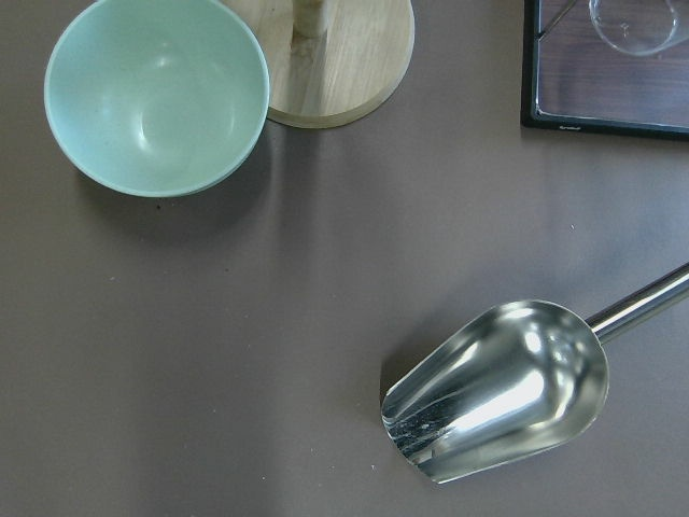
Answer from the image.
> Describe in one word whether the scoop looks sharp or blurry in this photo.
Sharp
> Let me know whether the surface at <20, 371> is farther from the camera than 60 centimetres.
No.
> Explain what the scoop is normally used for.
It is normally used for scooping up and transferring loose items such as ice, grains or powders.
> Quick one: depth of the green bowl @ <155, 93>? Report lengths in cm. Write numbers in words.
Forty centimetres.
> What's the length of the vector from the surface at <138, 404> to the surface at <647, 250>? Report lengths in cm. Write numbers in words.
Forty-two centimetres.
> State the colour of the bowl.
The bowl is a pale mint green.
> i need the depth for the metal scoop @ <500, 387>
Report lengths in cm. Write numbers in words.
Thirty-six centimetres.
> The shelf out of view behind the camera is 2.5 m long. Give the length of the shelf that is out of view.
2.5 m
